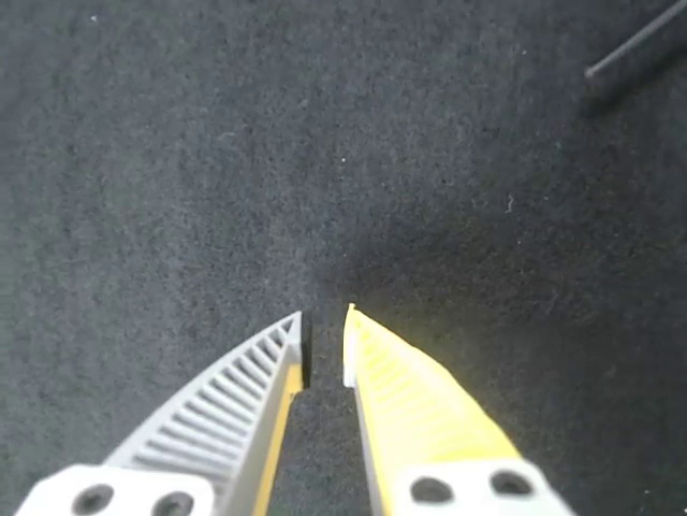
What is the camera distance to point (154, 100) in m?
0.13

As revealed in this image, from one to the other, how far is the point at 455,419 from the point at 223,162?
0.09m

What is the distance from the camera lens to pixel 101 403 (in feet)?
0.48

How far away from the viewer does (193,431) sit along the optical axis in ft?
0.28

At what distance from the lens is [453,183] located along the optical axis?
132 mm

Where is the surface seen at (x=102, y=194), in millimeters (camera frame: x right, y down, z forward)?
(-63, -16, 134)

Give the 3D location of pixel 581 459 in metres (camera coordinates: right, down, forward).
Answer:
(0.075, 0.062, 0.147)

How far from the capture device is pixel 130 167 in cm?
13.3

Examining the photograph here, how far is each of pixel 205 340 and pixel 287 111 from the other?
6.9 cm

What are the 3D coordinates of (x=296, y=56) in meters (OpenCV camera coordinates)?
(-0.009, -0.050, 0.126)

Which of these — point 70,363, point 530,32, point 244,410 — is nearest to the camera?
point 244,410

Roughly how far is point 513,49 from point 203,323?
0.365 ft

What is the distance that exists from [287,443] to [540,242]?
9.4 centimetres

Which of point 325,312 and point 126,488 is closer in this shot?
point 126,488

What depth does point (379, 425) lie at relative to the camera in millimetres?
89

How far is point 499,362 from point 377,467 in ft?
0.24

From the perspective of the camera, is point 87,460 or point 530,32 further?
point 87,460

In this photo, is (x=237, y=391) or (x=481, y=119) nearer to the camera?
(x=237, y=391)

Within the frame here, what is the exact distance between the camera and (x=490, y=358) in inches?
5.57

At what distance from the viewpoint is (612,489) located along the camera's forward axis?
0.487ft

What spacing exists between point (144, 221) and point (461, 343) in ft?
0.31

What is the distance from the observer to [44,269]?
0.14 meters

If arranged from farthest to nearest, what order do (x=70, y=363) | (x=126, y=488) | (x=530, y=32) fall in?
1. (x=70, y=363)
2. (x=530, y=32)
3. (x=126, y=488)
